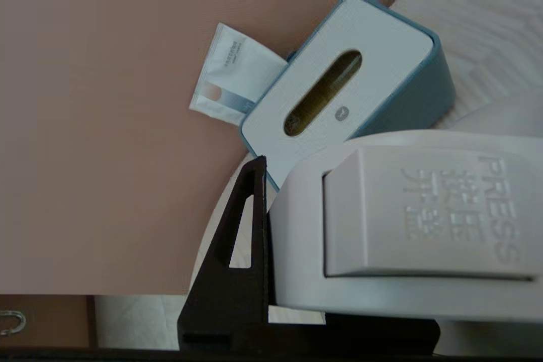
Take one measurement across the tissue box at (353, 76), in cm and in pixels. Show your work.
True span ~ 19.6 cm
Edge pixels: (240, 123), (439, 41)
Span in pixels = sqrt((439 - 240)**2 + (123 - 41)**2) = 215 px
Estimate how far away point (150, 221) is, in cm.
51.1
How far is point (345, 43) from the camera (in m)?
0.297
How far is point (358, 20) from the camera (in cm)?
29.6
